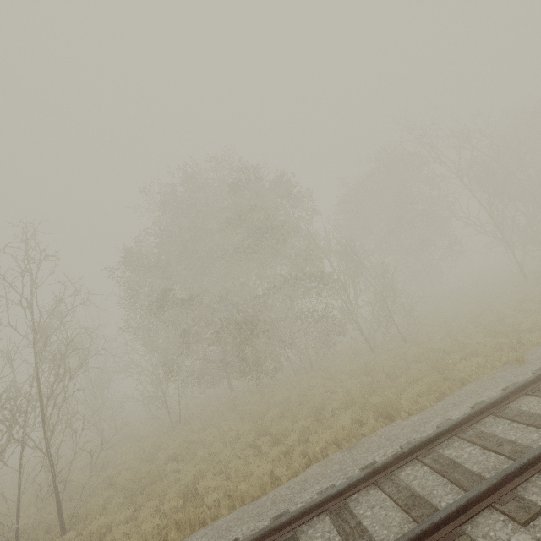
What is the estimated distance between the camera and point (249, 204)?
1684cm

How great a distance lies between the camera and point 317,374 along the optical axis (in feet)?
51.6

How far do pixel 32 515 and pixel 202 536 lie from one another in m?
9.75

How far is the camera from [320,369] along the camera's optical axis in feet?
52.9

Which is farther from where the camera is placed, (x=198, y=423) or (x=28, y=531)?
(x=198, y=423)

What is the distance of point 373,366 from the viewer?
45.4 ft

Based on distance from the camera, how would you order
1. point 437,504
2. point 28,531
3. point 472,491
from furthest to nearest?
point 28,531 → point 437,504 → point 472,491

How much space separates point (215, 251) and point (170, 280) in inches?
146

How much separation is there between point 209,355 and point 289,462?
11.2 m

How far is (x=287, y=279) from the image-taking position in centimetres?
1623

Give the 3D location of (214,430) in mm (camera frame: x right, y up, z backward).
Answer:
(-2554, -7277, -12289)

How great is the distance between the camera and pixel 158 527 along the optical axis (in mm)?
6984

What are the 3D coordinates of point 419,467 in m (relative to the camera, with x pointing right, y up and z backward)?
(2.75, -3.64, -4.99)

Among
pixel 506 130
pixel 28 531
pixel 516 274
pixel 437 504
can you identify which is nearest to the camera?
pixel 437 504

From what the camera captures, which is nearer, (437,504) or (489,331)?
(437,504)

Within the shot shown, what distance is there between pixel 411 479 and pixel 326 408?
19.4 feet

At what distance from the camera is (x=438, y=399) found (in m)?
8.20

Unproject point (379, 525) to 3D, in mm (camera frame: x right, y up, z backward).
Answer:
(1672, -3894, -4133)

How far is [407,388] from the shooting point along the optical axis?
30.0 feet

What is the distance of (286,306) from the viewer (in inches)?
685

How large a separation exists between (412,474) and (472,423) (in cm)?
178

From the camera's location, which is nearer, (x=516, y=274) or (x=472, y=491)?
(x=472, y=491)
